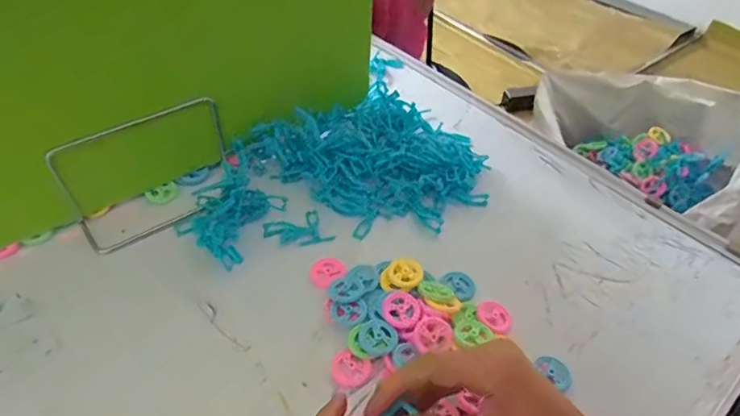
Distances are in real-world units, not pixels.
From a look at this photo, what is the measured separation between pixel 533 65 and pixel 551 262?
4.227 feet

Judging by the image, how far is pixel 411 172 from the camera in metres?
0.507

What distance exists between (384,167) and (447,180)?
65mm

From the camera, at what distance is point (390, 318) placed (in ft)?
1.288

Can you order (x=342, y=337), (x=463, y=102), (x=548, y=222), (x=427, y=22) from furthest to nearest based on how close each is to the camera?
(x=427, y=22) > (x=463, y=102) > (x=548, y=222) > (x=342, y=337)

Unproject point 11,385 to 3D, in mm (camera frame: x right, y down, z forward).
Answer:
(-257, 127, 361)

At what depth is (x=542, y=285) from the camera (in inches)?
17.36

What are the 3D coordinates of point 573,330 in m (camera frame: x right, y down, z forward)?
(0.164, 0.099, 0.407)

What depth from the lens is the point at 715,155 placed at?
28.56 inches

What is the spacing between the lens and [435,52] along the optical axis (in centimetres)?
168.3

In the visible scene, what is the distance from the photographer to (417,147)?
522mm

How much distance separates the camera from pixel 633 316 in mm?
422

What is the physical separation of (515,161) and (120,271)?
409 millimetres

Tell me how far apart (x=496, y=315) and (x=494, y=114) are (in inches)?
11.57

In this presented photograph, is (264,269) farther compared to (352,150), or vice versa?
(352,150)

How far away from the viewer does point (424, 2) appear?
1.027 m

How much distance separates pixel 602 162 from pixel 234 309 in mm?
554

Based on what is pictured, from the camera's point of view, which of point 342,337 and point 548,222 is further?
point 548,222

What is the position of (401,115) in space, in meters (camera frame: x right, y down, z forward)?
(0.036, -0.105, 0.573)

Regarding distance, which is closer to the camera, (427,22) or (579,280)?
(579,280)

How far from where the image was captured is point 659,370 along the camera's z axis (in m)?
0.393

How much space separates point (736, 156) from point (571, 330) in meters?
0.493

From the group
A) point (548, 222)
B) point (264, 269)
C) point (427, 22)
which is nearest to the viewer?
point (264, 269)
